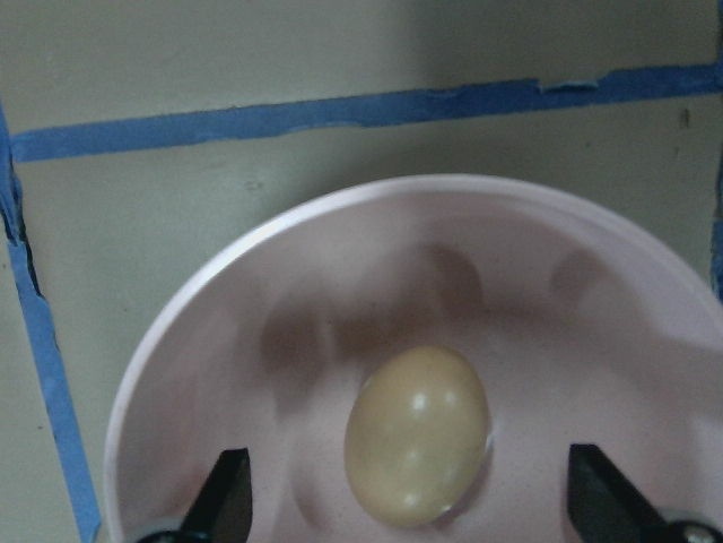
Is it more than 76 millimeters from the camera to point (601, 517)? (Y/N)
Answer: Y
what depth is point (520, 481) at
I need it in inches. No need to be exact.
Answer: It's about 7 inches away.
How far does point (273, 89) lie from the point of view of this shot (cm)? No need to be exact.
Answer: It's about 17 centimeters away.
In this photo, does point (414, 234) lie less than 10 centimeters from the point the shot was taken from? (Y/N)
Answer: N
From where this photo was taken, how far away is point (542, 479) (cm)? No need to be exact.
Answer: Around 17 centimeters.
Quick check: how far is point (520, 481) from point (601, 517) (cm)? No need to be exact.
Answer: About 5 centimeters.
